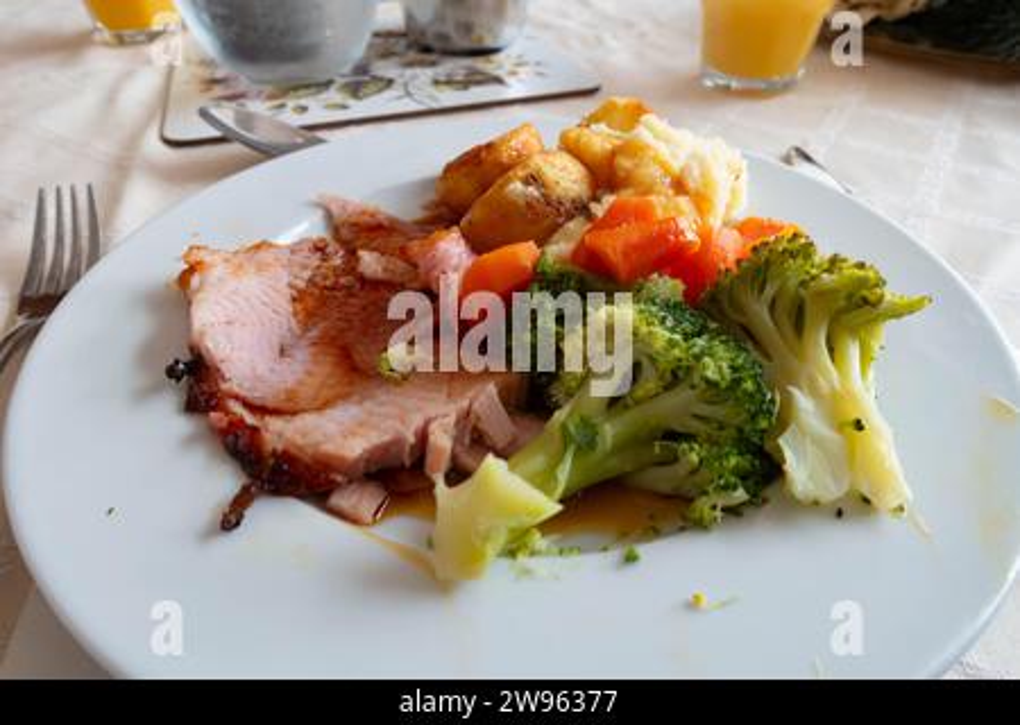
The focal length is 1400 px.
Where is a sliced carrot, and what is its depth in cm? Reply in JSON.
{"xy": [638, 248], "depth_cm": 42.6}
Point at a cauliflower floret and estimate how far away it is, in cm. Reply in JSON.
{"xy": [658, 159], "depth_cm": 47.0}
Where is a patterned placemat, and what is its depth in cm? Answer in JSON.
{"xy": [375, 87], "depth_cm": 63.1}
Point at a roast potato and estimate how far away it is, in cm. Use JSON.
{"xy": [529, 202], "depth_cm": 46.5}
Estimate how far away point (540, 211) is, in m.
0.47
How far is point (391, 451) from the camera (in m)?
0.40
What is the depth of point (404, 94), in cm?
62.5
